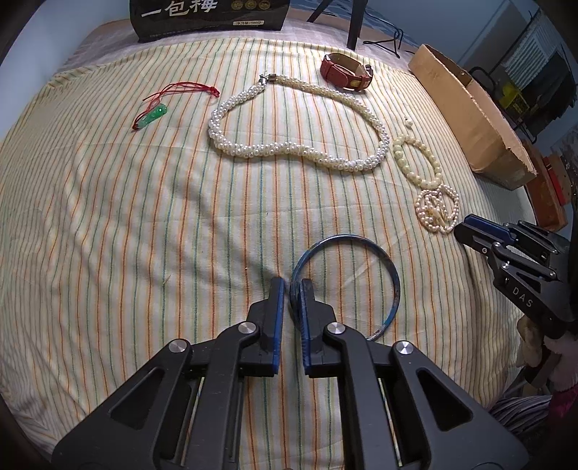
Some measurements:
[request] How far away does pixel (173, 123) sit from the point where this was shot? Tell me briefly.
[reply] Close to 14.0 cm.
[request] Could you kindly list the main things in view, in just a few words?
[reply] Striped cloth, pearl strands, watch, ring, red cord, cardboard box, black grippers
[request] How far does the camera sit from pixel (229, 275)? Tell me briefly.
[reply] Depth: 11.6 cm.
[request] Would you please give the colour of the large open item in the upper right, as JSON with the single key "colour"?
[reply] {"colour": "brown"}
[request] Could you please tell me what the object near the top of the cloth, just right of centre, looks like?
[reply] It looks like a wristwatch with a reddish-brown strap.
